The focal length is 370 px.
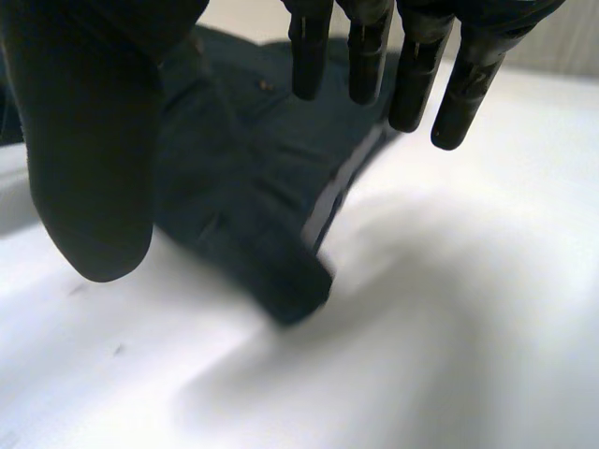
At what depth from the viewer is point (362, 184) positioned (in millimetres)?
430

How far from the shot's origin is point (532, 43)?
567mm

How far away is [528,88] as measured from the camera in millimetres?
538

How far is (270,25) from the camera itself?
0.818 meters

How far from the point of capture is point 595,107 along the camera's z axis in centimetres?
47.4

